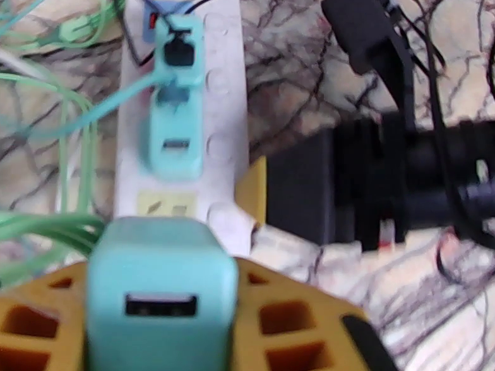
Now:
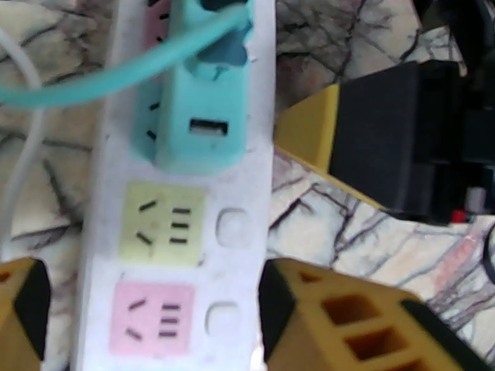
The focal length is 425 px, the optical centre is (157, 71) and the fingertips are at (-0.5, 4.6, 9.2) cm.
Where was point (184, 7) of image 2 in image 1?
[155, 66]
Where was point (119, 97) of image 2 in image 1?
[127, 132]
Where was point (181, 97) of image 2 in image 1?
[155, 127]
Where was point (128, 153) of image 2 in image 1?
[137, 171]
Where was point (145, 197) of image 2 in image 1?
[151, 200]
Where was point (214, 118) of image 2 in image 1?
[182, 139]
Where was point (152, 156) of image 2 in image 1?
[151, 171]
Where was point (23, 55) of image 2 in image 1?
[58, 111]
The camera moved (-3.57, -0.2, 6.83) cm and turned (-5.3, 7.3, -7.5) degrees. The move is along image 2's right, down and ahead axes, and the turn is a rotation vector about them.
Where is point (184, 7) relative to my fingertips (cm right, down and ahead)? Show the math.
Same point in image 1: (155, 66)
Lens distortion: small
Without the rotation = (155, 66) rotated by (5.3, -7.3, 7.5) degrees = (104, 23)
Parallax in x = 104 - 184 = -80 px
Pixels from centre = 104 - 157 = -53 px
Depth = (focal length * move right - pixels from centre * move ahead) / parallax = (425 * (-3.57) - (-53) * 6.83) / (-80) = (-1517.25 - (-361.99)) / (-80) = -1155.26 / (-80) = 14.4 cm
Right of the camera = (x - centre x) * depth / focal length = (184 - 157) * 14.4 / 425 = 0.9 cm
Down from the camera = (y - centre y) * depth / focal length = (7 - 71) * 14.4 / 425 = -2.2 cm
Offset = (right, down, depth) - fingertips = (0.9, -2.2, 14.4) - (-0.5, 4.6, 9.2) = (1.4, -6.8, 5.2) cm
Between the fingers? no
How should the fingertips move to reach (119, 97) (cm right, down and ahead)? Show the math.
Same point in image 1: (127, 132)
Lens distortion: small
Without the rotation = (127, 132) rotated by (5.3, -7.3, 7.5) degrees = (67, 85)
Parallax in x = 67 - 119 = -52 px
Pixels from centre = 67 - 157 = -90 px
Depth = (focal length * move right - pixels from centre * move ahead) / parallax = (425 * (-3.57) - (-90) * 6.83) / (-52) = (-1517.25 - (-614.7)) / (-52) = -902.55 / (-52) = 17.4 cm
Right of the camera = (x - centre x) * depth / focal length = (119 - 157) * 17.4 / 425 = -1.6 cm
Down from the camera = (y - centre y) * depth / focal length = (97 - 71) * 17.4 / 425 = 1.1 cm
Offset = (right, down, depth) - fingertips = (-1.6, 1.1, 17.4) - (-0.5, 4.6, 9.2) = (-1.1, -3.5, 8.2) cm
Between the fingers? no
